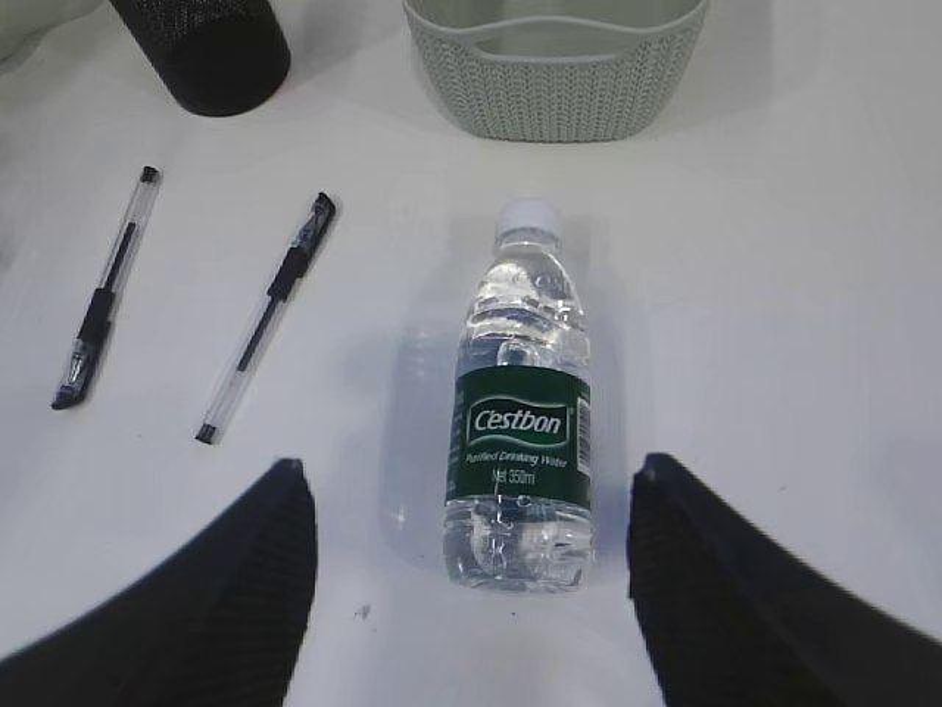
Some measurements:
Figure out the three-component gripper-frame offset to the pen holder at (221, 55). Answer in mm. Use signs: + is right and up and forward. [-133, 42, 346]
Left or right: which way must the jaws travel to line up with the basket at (521, 69)? right
Measure the sideways offset of the bottle at (518, 511) from the jaws. Answer in mm. Count right as positive. 21
What's the along-axis gap between the gripper tips and the basket at (521, 69)? Answer in mm. 266
find the forward offset of the bottle at (518, 511) from the fingertips along the tool axis
Answer in mm. 120
Along the gripper frame's vertical axis, how far is the basket at (521, 69) from where the gripper points? Answer in mm. Positive means up. 41
The bottle at (518, 511): does the gripper go up or down in its camera picture to point straight at it? down
